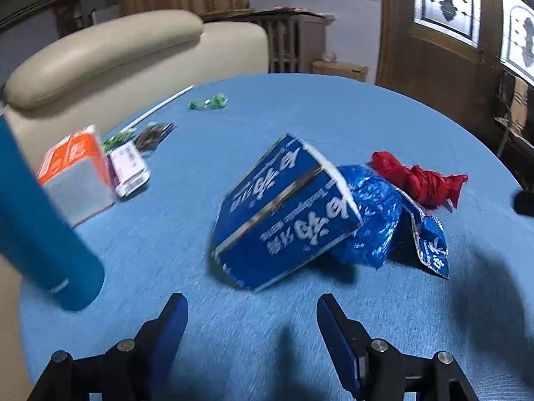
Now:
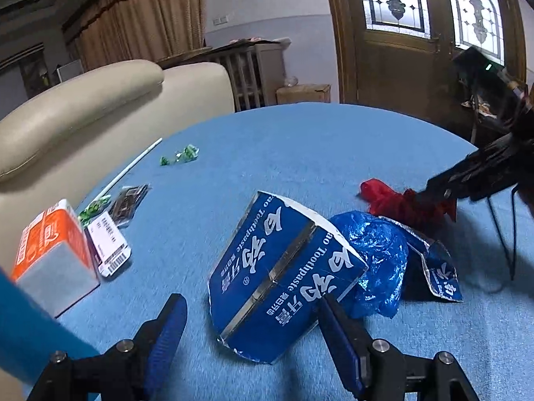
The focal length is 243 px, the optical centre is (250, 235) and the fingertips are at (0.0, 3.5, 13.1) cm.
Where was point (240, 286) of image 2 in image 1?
[245, 208]
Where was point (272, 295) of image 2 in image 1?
[269, 221]
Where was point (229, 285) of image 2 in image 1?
[237, 206]
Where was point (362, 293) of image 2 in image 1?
[352, 240]
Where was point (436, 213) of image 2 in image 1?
[439, 194]
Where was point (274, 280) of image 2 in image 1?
[274, 208]
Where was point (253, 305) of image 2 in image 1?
[250, 227]
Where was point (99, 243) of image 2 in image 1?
[121, 167]
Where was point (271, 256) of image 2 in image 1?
[278, 187]
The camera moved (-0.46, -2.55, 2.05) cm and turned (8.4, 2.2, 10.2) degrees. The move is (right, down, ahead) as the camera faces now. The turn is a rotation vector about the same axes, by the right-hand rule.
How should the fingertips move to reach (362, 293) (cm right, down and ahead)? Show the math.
Same point in image 1: (352, 240)
Lens distortion: too large to triangulate
Estimated depth ≈ 12.5 cm
Right of the camera ≈ 6.4 cm
Down from the camera ≈ 3.3 cm
From the fingertips = (right, down, depth) − fingertips = (6.4, 3.3, 12.5) − (0.0, 3.5, 13.1) = (6.4, -0.2, -0.6) cm
Between the fingers? no
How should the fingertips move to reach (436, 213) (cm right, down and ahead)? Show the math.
Same point in image 1: (439, 194)
Lens distortion: significant, but it mostly cancels in the depth
Without the rotation = (439, 194) rotated by (-8.4, -2.2, -10.2) degrees = (414, 200)
Shift in x = 414 − 436 = -22 px
Pixels from centre = 414 − 250 = 164 px
Depth = (focal length × move right − pixels from centre × move ahead) / shift = (243 × (-0.46) − 164 × 2.05) / (-22) = (-111.78 − 336.2) / (-22) = -447.98 / (-22) = 20.4 cm
Right of the camera ≈ 20.1 cm
Down from the camera ≈ -2.4 cm
From the fingertips = (right, down, depth) − fingertips = (20.1, -2.4, 20.4) − (0.0, 3.5, 13.1) = (20.1, -5.9, 7.3) cm
Between the fingers? no
